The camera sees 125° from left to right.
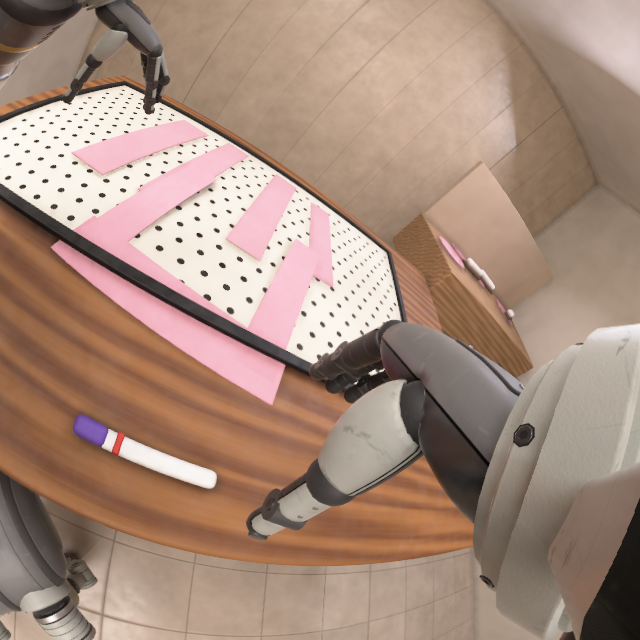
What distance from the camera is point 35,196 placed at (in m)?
0.342

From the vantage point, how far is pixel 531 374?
201.0 centimetres

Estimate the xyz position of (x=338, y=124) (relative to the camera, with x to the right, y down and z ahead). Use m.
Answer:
(0.148, -1.565, 1.990)

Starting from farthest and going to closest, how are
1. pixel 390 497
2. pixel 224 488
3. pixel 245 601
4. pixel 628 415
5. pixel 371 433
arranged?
pixel 245 601 → pixel 390 497 → pixel 224 488 → pixel 371 433 → pixel 628 415

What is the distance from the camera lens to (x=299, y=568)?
3.072 ft

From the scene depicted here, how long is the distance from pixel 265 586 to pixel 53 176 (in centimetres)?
146.6

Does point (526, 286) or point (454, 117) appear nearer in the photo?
point (454, 117)

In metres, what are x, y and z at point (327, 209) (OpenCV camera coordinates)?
(0.031, -0.459, 1.161)

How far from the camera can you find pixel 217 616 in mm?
624

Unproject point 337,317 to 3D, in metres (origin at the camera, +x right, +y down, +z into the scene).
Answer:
(0.046, -0.007, 0.766)

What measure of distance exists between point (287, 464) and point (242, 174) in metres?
0.872

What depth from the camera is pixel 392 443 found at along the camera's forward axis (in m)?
0.070

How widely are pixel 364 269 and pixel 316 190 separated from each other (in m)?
0.473

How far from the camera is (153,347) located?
40.7 centimetres

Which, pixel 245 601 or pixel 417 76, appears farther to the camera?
pixel 417 76

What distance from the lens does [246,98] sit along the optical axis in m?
1.833

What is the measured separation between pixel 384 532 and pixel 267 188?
1.026 metres

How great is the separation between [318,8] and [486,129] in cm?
167.2

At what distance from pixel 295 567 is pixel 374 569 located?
1.619ft

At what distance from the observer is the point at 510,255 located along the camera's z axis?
2018mm

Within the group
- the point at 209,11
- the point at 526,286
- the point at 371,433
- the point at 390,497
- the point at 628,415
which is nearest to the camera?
the point at 628,415

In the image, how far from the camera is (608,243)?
1.691 m

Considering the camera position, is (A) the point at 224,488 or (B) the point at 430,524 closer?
(A) the point at 224,488
